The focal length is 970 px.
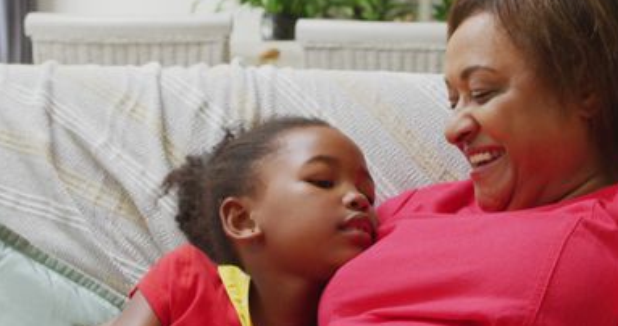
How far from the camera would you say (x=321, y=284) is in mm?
1261

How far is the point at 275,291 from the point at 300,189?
0.14 meters

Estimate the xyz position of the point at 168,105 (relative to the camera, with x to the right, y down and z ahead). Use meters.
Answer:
(-0.24, -0.10, 1.69)

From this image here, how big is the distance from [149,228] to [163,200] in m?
0.05

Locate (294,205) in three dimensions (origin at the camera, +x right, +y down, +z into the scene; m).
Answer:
(-0.02, 0.06, 1.26)

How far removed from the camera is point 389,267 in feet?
3.59

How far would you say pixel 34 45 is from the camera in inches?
112

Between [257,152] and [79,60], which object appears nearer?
[257,152]

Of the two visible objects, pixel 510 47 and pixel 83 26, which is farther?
pixel 83 26

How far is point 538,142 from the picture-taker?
1.12 meters

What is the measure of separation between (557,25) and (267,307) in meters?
0.51

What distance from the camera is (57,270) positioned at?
1492 millimetres

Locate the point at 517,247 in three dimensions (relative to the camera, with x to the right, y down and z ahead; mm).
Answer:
(214, 87, 1006)

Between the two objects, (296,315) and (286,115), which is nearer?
(296,315)

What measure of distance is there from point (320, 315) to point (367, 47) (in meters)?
1.44

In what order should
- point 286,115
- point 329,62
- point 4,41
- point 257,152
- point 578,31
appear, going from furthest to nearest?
point 4,41 > point 329,62 > point 286,115 > point 257,152 > point 578,31

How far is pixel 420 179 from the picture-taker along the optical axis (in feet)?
5.13

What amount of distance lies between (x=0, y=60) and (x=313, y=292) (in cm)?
445

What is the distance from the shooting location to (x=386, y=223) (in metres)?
1.26

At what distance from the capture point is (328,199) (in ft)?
4.12

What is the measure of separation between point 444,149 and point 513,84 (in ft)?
1.58

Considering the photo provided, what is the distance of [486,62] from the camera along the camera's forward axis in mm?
1130

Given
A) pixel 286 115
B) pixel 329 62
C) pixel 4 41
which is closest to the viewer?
pixel 286 115
